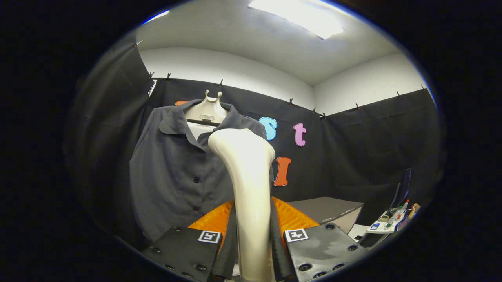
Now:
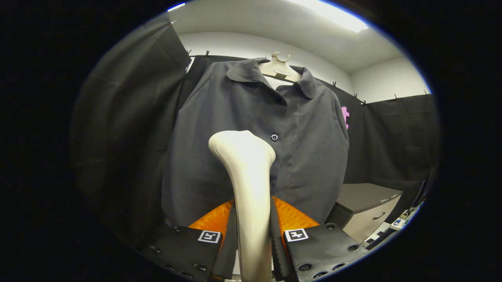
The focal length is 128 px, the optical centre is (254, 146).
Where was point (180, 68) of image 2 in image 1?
[142, 93]
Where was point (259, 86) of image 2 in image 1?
[184, 137]
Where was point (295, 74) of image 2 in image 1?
[221, 115]
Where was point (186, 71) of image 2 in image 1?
[149, 95]
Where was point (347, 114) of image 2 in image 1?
[304, 130]
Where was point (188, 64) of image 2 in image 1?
[151, 88]
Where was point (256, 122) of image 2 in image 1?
[182, 169]
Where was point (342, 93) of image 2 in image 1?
[300, 109]
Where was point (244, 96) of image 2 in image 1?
[172, 148]
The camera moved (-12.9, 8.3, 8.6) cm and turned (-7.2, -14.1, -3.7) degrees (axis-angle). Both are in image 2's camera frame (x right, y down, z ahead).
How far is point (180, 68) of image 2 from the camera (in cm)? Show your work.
In image 1: (142, 93)
Lens distortion: too large to triangulate
Depth ≈ 83.3 cm
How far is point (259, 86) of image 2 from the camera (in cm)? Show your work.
In image 1: (184, 137)
Lens distortion: too large to triangulate
Depth ≈ 28.5 cm
